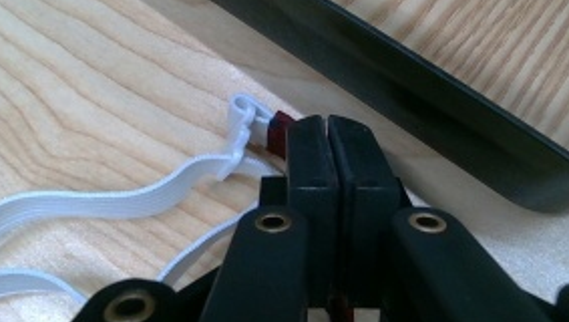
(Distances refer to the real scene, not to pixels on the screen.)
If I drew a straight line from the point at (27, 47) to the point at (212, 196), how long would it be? 7.8 cm.
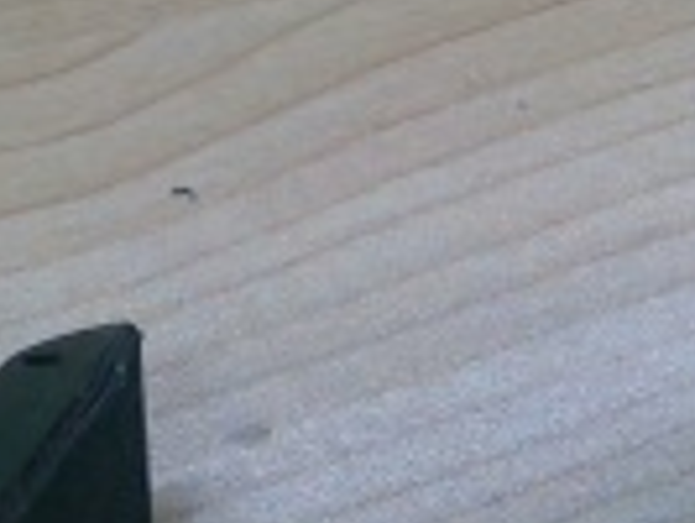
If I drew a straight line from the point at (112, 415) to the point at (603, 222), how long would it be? 6.7 cm.
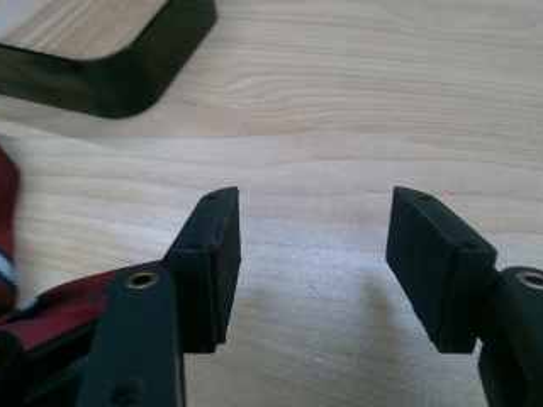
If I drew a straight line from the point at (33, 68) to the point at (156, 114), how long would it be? 5.0 cm.
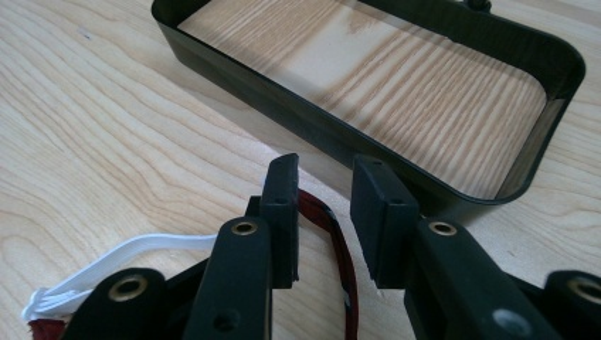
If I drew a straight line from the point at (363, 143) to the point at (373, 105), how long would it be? 3.9 cm.
